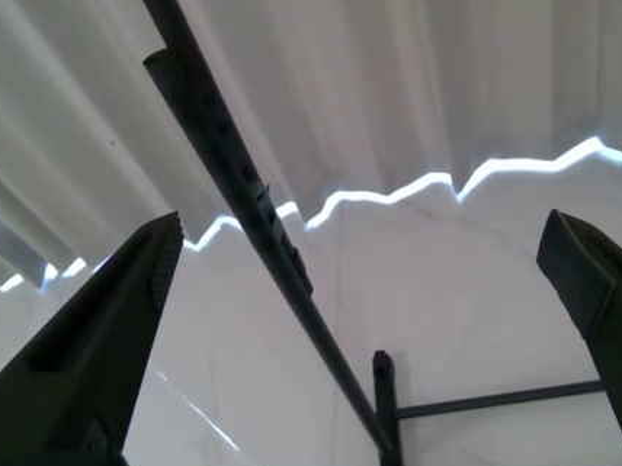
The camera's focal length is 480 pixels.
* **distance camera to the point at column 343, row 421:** 87.2 cm
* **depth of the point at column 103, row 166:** 124.2 cm
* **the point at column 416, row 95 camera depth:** 110.6 cm
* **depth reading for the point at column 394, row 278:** 107.7 cm
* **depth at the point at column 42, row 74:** 106.8 cm
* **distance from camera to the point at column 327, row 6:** 96.9 cm
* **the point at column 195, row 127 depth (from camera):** 37.9 cm
